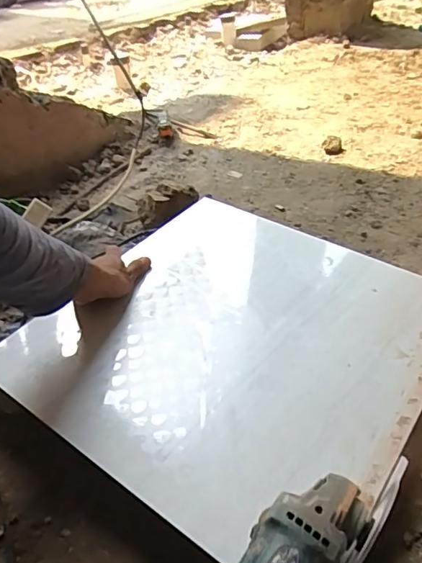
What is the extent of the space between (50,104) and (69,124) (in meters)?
0.084

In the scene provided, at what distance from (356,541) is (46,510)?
13.25 inches

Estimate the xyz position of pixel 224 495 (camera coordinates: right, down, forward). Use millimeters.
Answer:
(13, 214, 501)

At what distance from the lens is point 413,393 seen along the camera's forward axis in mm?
595

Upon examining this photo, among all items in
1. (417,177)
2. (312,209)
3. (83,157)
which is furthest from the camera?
(83,157)

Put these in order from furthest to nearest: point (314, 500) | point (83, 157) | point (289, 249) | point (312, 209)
point (83, 157), point (312, 209), point (289, 249), point (314, 500)

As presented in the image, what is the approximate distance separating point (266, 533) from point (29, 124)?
1091 mm

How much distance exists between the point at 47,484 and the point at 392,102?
152.9cm

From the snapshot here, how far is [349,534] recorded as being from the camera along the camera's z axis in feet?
1.352

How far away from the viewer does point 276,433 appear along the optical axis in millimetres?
557

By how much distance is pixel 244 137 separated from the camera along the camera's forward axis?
1.487 metres

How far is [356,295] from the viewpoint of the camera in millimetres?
732

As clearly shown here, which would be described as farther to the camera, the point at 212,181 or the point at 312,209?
the point at 212,181

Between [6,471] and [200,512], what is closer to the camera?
[200,512]

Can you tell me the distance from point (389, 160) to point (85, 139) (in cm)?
81.3

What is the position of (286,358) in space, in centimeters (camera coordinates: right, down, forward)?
(9.7, 9.8, 63.6)

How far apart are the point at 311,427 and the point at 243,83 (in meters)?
1.775

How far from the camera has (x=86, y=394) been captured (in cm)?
59.9

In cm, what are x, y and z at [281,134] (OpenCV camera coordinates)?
(21.0, -43.9, 146.7)

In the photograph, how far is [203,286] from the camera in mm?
751

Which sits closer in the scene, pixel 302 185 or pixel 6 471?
pixel 6 471

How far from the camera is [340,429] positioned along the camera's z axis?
0.556 m

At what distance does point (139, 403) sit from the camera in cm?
58.7
